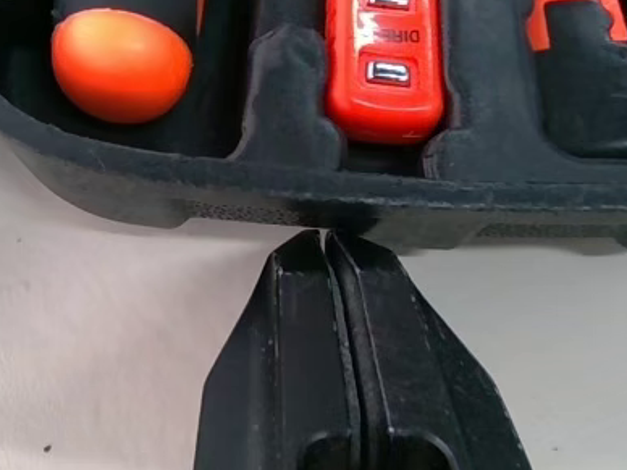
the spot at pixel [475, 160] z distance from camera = 9.6cm
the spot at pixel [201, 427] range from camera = 6.1cm
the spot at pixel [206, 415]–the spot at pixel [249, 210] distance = 3.0cm
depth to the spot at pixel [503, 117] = 10.0cm
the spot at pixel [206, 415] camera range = 6.3cm
